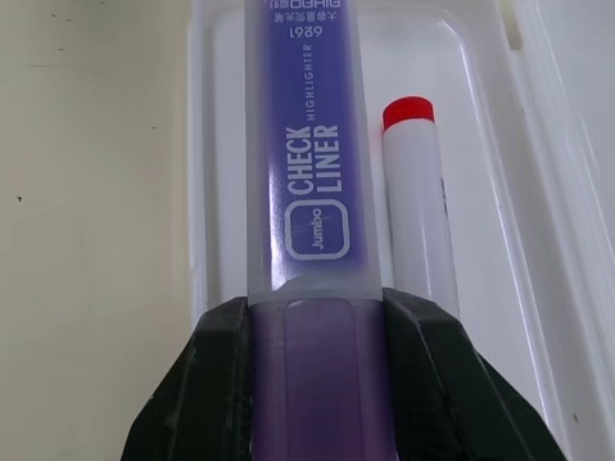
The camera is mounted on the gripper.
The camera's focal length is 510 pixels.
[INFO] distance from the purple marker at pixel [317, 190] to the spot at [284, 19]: 0.038 m
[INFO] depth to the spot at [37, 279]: 0.121 m
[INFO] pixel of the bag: can't see any bag
